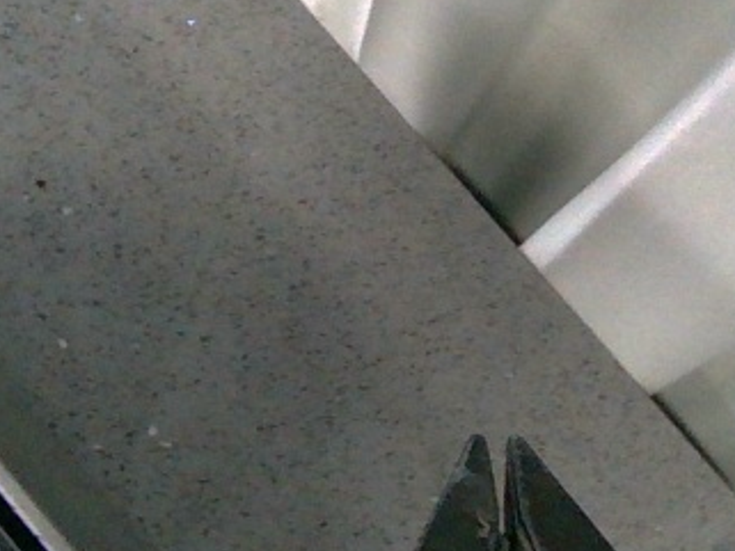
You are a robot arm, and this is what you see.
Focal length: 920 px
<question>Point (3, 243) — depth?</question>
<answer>36.0 cm</answer>
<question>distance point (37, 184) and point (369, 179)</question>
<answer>14.3 cm</answer>
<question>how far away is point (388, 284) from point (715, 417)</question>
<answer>16.5 cm</answer>
